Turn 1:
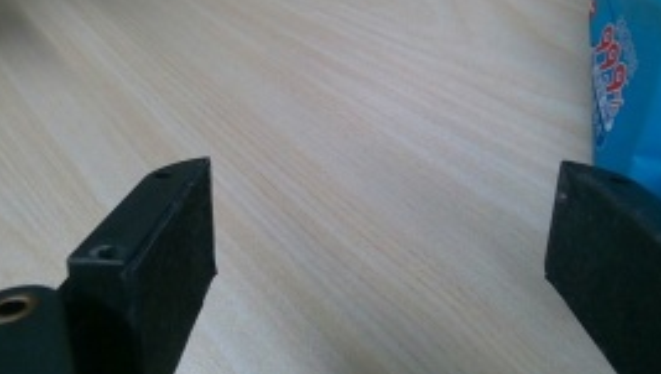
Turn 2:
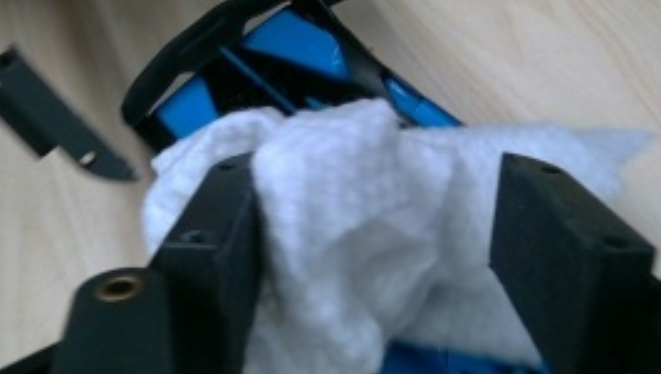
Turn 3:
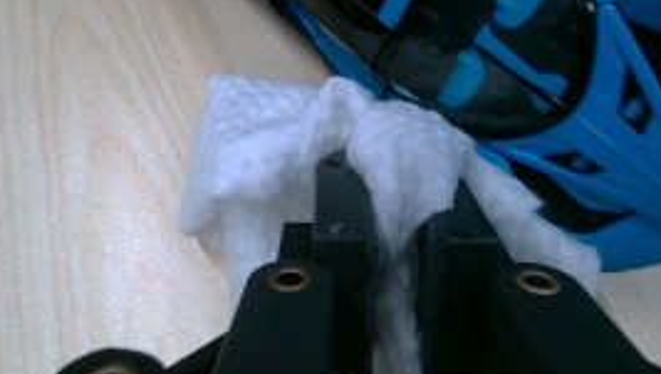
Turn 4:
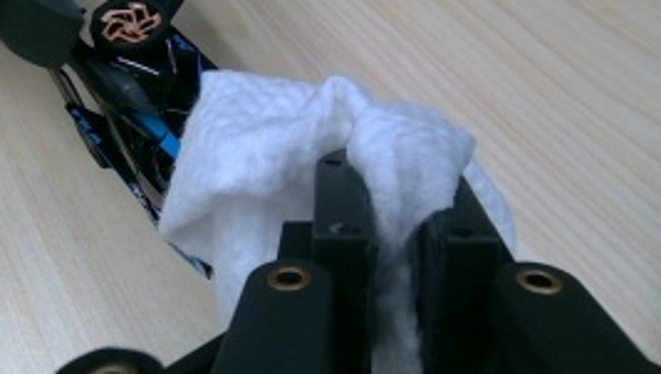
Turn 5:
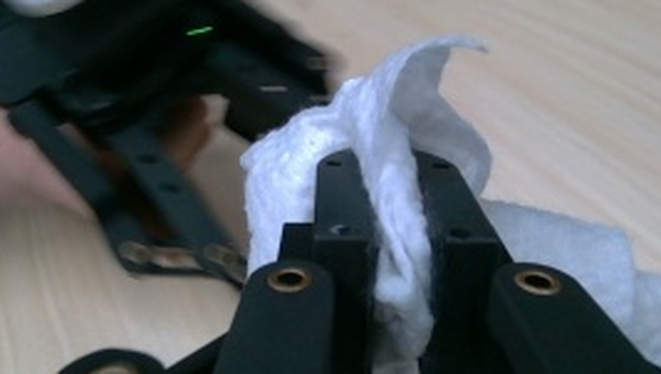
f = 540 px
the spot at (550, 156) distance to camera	23.8 centimeters
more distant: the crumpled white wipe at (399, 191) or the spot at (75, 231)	The spot at (75, 231)
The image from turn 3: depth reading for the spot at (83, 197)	12.3 centimeters
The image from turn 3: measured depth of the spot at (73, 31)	14.3 centimeters
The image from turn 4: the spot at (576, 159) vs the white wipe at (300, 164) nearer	The white wipe at (300, 164)
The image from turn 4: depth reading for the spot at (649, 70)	23.9 centimeters
